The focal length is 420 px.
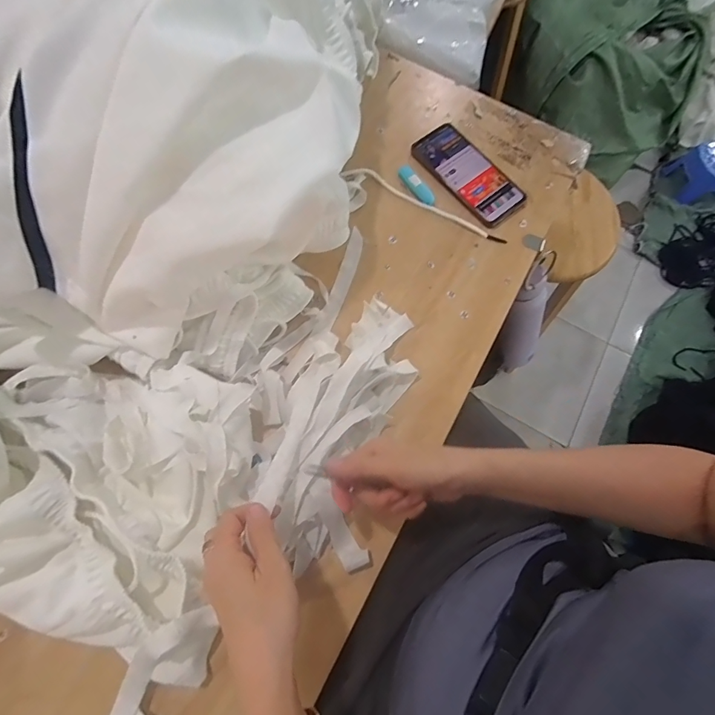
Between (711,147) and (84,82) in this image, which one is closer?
(84,82)

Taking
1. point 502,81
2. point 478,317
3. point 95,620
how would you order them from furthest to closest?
point 502,81 > point 478,317 > point 95,620

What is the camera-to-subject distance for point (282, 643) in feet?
0.907

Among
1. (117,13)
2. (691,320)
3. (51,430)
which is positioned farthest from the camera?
(691,320)

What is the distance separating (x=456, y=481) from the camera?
1.142 feet

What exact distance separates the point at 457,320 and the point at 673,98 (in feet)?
4.764

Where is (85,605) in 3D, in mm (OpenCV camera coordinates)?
(-237, 216, 366)

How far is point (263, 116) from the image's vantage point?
1.188 feet

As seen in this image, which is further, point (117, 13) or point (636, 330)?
point (636, 330)

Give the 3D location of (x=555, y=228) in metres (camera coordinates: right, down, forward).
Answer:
(0.374, -0.243, 0.795)

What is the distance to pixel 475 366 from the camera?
497 millimetres

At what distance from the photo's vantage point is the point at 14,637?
0.390m

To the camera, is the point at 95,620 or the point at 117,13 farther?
the point at 95,620

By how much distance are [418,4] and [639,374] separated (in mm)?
1197

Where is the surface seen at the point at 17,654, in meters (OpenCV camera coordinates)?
(-0.313, 0.273, 0.386)

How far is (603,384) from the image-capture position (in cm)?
132.4

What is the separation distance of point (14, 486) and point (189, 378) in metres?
0.184

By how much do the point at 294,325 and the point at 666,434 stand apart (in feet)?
3.557

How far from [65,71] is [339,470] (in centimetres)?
35.9

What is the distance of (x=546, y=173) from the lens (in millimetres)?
603

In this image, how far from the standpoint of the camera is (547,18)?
121.9 centimetres

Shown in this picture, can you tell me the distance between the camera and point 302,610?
1.328 ft

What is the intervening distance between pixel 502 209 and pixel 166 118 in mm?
422
